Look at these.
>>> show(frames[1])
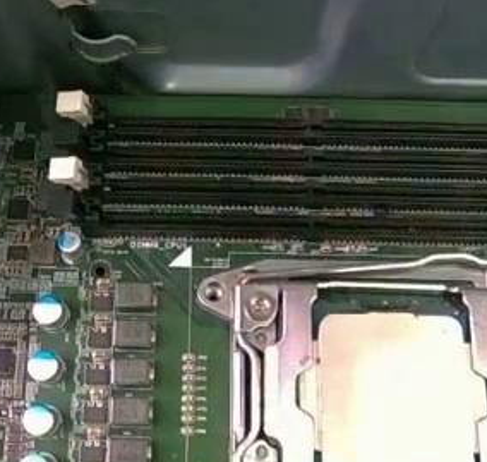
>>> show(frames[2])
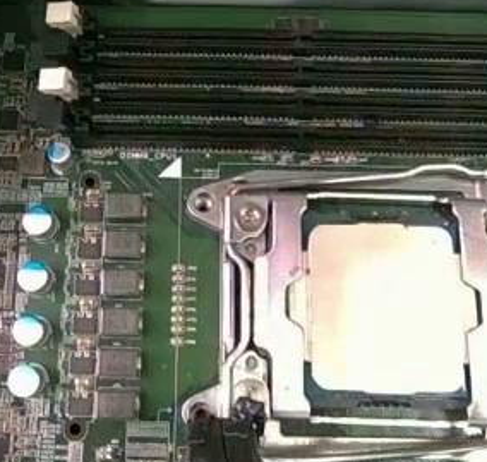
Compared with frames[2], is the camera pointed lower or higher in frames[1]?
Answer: higher
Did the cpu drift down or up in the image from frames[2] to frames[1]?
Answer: down
